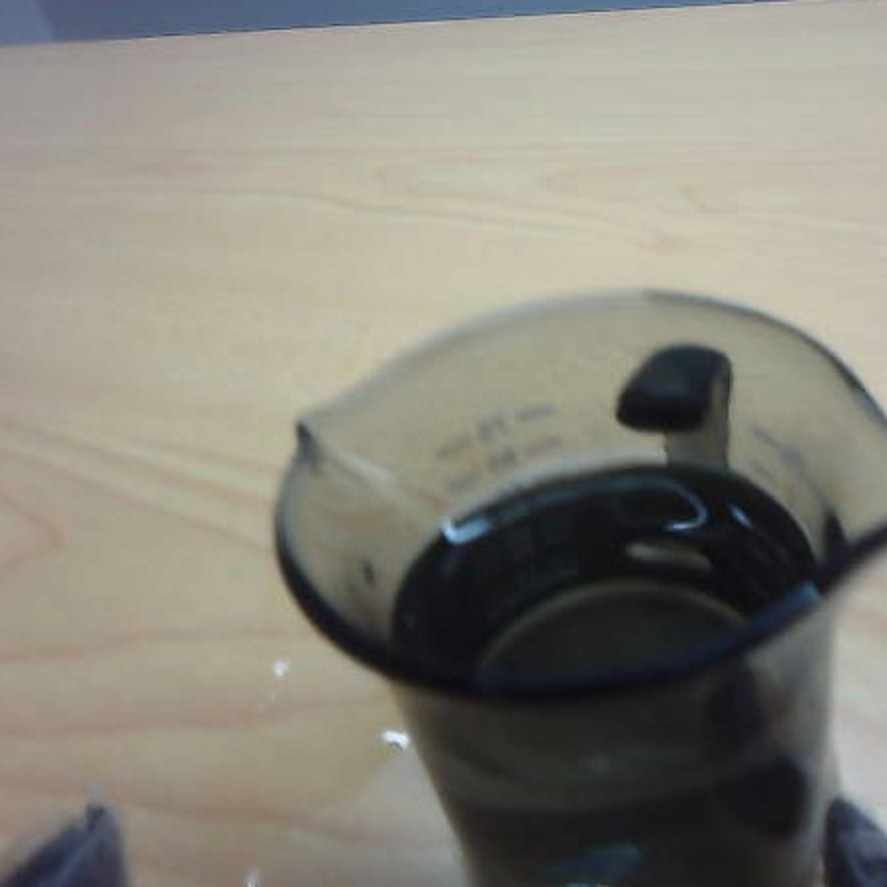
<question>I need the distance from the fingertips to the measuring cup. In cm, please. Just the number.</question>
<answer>4.2</answer>
